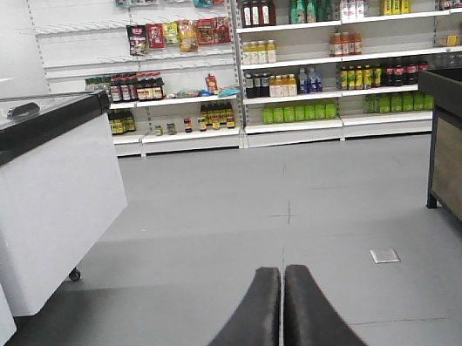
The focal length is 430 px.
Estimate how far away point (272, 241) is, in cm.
220.6
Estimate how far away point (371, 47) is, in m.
4.017
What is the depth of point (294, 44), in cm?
400.9
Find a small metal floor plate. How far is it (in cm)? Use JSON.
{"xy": [383, 255], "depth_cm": 198.8}
